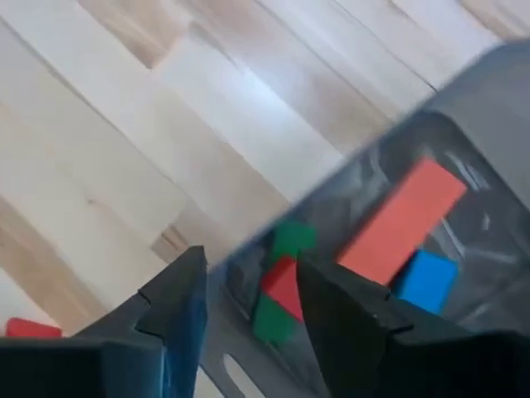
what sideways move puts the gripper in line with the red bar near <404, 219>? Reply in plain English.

For the fingers to line up with the red bar near <404, 219>, the hand should shift 3.8 in right.

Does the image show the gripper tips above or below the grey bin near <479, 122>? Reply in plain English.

The gripper tips appear below the grey bin near <479, 122> in the image.

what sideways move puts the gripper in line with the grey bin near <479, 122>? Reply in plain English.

For the fingers to line up with the grey bin near <479, 122>, the hand should shift 5.8 in right.

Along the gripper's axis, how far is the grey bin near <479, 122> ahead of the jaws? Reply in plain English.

The gripper's remaining advance to be level with the grey bin near <479, 122> is 4.8 in.

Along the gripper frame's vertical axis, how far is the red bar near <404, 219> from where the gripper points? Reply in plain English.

The up/down offset of the red bar near <404, 219> from the tool axis, in the tool frame, is 1.0 in down.

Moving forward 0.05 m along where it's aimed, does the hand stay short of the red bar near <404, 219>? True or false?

true

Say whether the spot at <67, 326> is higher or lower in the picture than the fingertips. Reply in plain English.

In the picture, the spot at <67, 326> appears lower than the fingertips.

